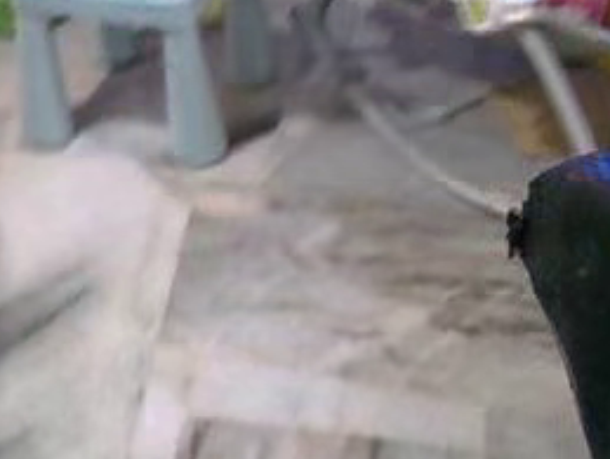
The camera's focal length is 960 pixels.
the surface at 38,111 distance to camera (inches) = 53.5
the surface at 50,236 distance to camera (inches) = 49.0
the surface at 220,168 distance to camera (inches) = 53.0
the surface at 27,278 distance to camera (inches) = 46.6
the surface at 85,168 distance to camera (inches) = 53.1
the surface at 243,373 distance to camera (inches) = 42.6
